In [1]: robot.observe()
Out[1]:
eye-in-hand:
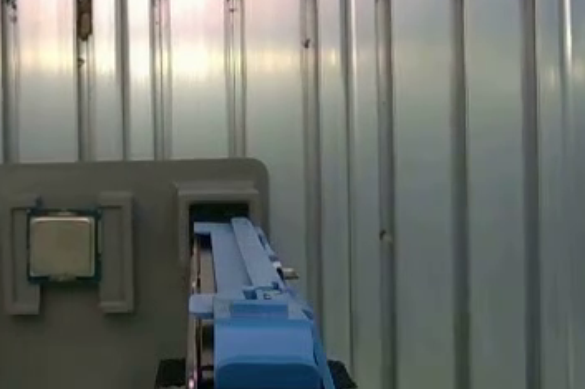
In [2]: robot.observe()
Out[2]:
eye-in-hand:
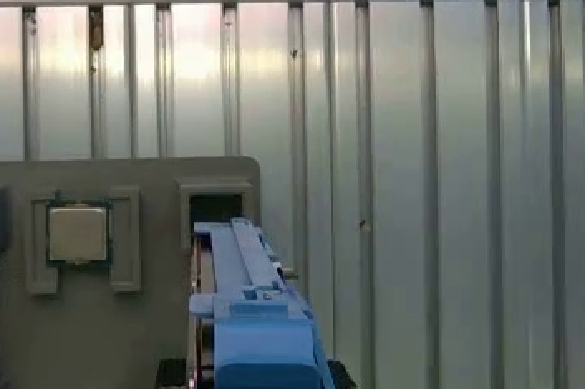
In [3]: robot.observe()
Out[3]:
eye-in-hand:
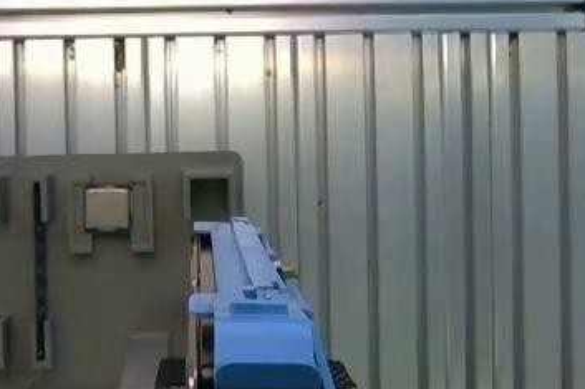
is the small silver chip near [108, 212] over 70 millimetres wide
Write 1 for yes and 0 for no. 0
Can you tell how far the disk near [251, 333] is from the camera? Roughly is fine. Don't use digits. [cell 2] one hundred nineteen millimetres
